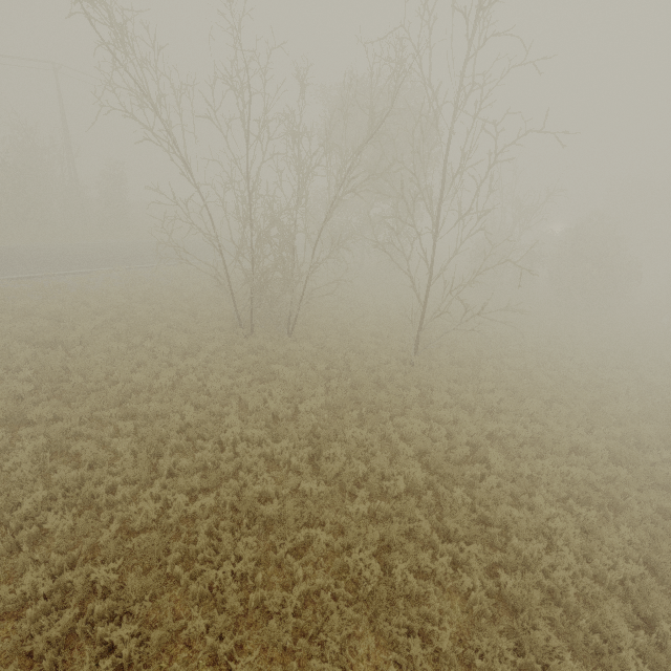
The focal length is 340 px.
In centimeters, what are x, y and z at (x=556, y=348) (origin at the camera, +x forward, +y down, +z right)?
(1806, 71, 1188)

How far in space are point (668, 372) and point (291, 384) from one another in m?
20.2

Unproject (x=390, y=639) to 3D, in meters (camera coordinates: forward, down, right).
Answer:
(5.90, 5.34, 0.97)

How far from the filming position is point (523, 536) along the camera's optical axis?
25.9ft

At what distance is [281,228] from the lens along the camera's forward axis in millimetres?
12797

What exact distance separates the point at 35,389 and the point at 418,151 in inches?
579

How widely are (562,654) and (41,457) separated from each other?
11510mm

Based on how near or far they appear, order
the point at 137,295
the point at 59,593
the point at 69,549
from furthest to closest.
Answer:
the point at 137,295
the point at 69,549
the point at 59,593

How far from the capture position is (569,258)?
1026 inches

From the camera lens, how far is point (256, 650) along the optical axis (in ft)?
18.6

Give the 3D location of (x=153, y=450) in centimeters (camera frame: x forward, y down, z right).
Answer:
(862, 295, -467)

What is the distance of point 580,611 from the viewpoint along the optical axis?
6703 millimetres

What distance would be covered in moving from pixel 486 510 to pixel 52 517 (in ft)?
32.2

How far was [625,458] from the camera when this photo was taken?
1064 cm

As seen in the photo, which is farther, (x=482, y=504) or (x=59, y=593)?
(x=482, y=504)

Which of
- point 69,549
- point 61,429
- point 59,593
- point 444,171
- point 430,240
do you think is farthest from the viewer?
point 430,240

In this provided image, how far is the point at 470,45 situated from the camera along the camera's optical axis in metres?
10.2

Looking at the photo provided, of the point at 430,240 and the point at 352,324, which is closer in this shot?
the point at 352,324

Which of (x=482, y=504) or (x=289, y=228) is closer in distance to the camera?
(x=482, y=504)

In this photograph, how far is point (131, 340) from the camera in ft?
43.9

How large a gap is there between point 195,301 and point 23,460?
36.0 ft

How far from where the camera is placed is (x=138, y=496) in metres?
7.79

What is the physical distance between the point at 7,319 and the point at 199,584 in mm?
14002
